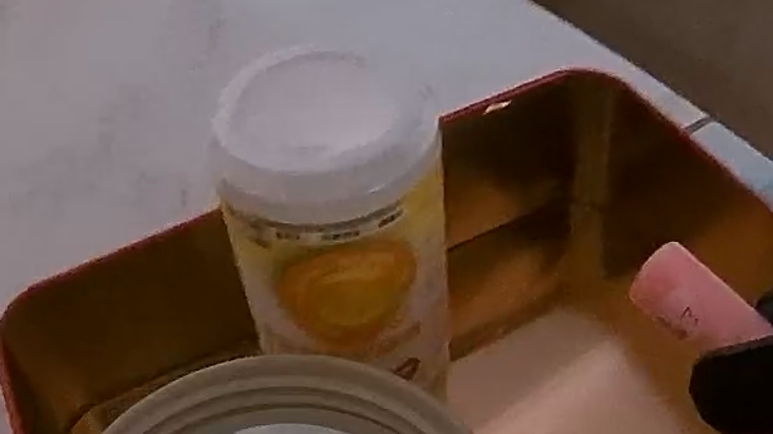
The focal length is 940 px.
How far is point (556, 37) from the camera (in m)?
0.374
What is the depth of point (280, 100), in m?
0.181
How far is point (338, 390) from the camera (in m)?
0.168
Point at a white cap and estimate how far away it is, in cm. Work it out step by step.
Location: (313, 137)
Edge pixels: (212, 134), (438, 134)
Span in the image = 438 - 212 = 226 px
Actual span ~ 4.4 cm
Distance = focal length * actual span / span in the image = 940 * 4.4 / 226 = 18.3 cm
